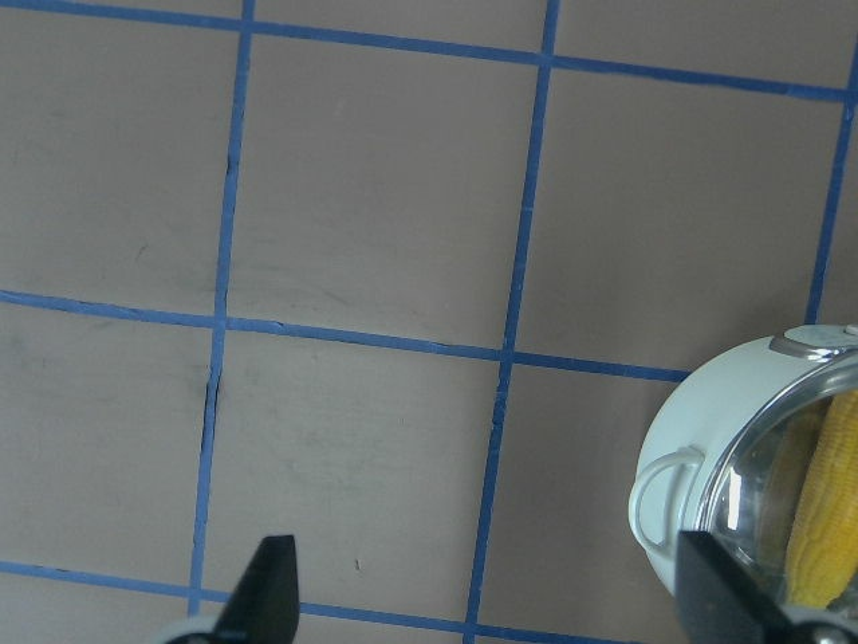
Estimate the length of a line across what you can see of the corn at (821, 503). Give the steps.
Actual size: about 12.6 cm
Edge pixels: (821, 430), (821, 607)
Size in pixels = 607 - 430 = 177 px
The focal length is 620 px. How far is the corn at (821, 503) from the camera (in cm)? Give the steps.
Depth = focal length * actual size / size in pixels = 620 * 12.6 / 177 = 44.1 cm
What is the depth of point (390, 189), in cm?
50.3
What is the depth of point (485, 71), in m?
0.493
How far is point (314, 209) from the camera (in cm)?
50.6
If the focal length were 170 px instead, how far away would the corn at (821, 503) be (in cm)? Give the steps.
Depth = focal length * actual size / size in pixels = 170 * 12.6 / 177 = 12.1 cm
